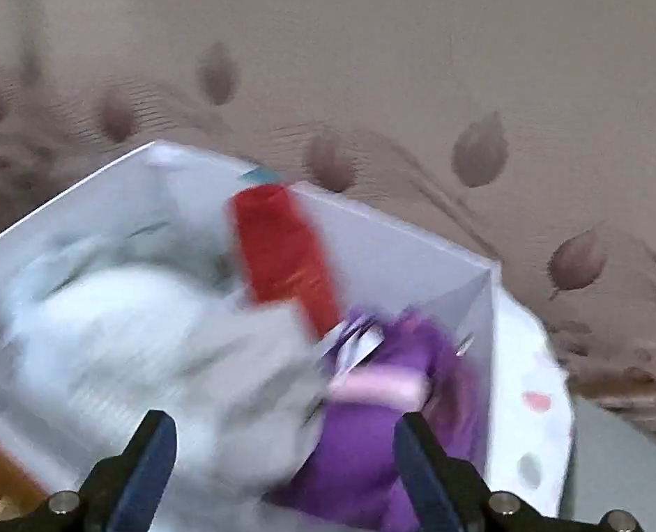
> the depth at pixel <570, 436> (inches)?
14.9 in
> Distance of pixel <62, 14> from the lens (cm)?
40.3 cm
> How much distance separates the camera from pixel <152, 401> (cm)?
17.6 cm
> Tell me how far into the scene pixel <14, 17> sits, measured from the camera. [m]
0.406 m
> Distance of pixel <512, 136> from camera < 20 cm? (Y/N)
N
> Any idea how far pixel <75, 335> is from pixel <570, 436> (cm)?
45.7 cm
